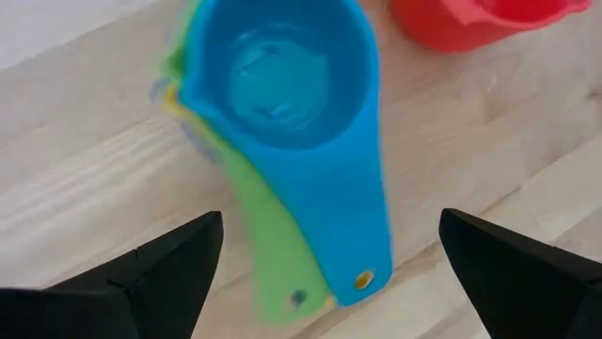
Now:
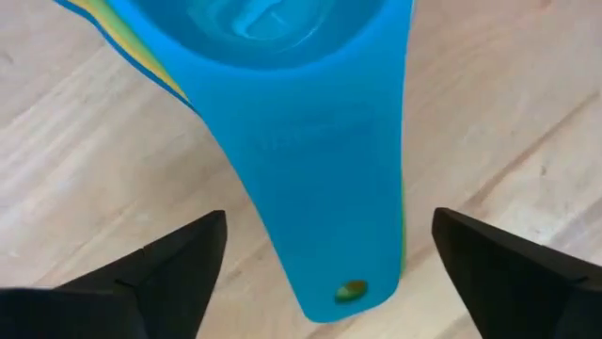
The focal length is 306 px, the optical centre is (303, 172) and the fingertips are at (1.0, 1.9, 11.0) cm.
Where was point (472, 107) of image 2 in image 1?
[431, 184]
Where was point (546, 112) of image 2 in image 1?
[484, 194]
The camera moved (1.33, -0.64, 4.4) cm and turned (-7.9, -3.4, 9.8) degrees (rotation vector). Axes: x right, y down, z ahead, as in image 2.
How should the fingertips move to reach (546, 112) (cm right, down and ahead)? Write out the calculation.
Match in image 1: (484, 194)
Lens distortion: small
Without the rotation = (484, 194) rotated by (7.9, 3.4, -9.8) degrees = (508, 118)
Shift in x = 508 − 546 = -38 px
Pixels from centre = 508 − 303 = 205 px
Depth = (focal length × move right − pixels from centre × move ahead) / shift = (306 × 1.33 − 205 × 4.4) / (-38) = (406.98 − 902) / (-38) = -495.02 / (-38) = 13.0 cm
Right of the camera ≈ 10.5 cm
Down from the camera ≈ -2.6 cm
From the fingertips = (right, down, depth) − fingertips = (10.5, -2.6, 13.0) − (1.0, 1.9, 11.0) = (9.5, -4.5, 2.0) cm
Is that point where the fingertips would close? no
